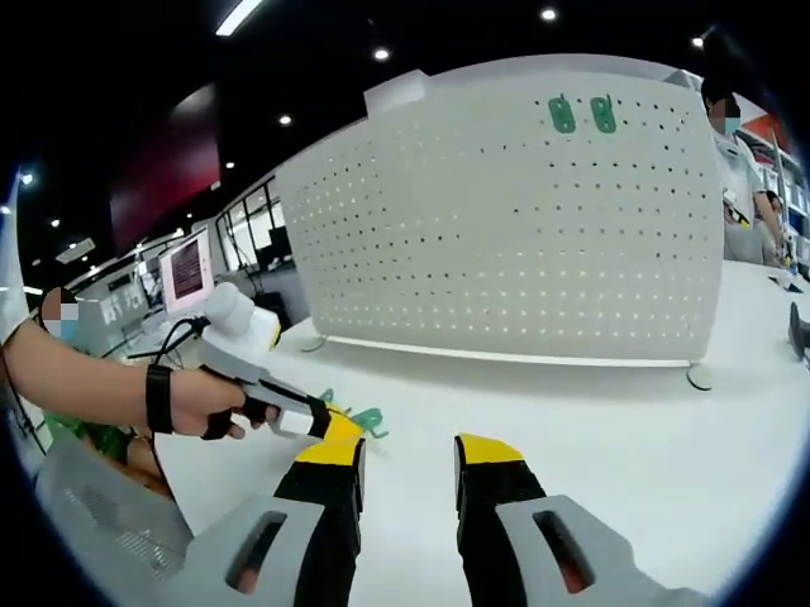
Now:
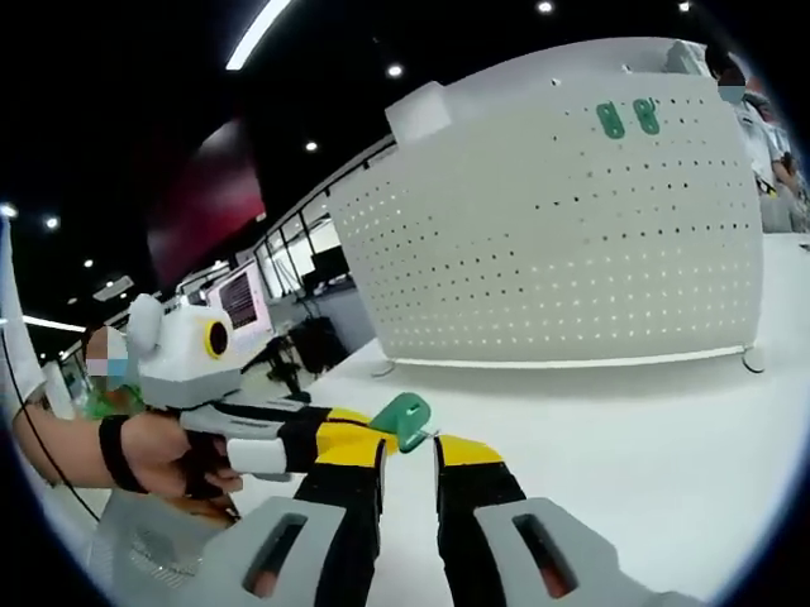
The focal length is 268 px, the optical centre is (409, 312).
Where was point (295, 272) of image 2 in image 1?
[253, 245]
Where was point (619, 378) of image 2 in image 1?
[562, 377]
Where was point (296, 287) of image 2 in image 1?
[253, 261]
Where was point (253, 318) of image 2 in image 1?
[199, 286]
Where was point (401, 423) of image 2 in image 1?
moved
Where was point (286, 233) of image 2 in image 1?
[249, 205]
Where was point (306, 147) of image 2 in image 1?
[280, 120]
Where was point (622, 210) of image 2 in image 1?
[581, 204]
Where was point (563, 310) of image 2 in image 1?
[508, 301]
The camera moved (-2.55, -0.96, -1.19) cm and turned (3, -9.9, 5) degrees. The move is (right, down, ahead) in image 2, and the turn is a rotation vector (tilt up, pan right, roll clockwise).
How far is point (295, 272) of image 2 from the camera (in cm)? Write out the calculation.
Same point in image 1: (253, 245)
Lens distortion: too large to triangulate
Estimated depth ≈ 560.6 cm
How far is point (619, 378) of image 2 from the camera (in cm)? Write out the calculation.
Same point in image 1: (562, 377)
Lens distortion: too large to triangulate
Estimated depth ≈ 26.7 cm
